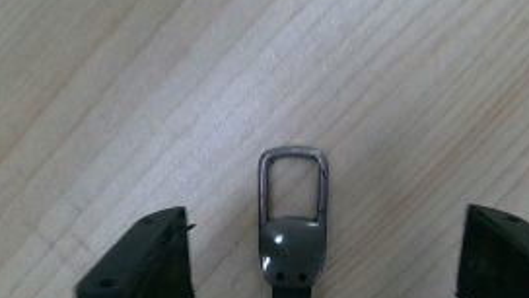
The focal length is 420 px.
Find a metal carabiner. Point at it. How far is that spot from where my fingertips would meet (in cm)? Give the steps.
Where the fingertips would meet: at (318, 238), depth ~ 11.4 cm
Metal carabiner: at (292, 234), depth ~ 12.4 cm
Ahead = object depth - fingertip depth = 12.4 - 11.4 = 1.0 cm
Right of the fingertips ~ -0.7 cm
Down from the fingertips ~ 0.0 cm
Total distance = sqrt(ahead**2 + right**2 + down**2) = sqrt(1.0**2 + (-0.7)**2 + 0.0**2) = 1.2 cm
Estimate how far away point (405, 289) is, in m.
0.136
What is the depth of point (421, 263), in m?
0.135
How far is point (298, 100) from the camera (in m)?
0.129
